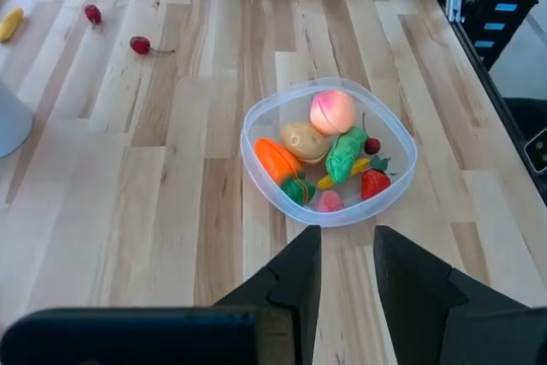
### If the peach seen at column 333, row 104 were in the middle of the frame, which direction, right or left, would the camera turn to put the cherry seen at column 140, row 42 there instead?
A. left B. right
A

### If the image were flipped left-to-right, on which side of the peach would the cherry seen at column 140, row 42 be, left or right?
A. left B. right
B

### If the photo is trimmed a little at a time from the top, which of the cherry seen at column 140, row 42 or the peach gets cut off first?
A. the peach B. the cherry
B

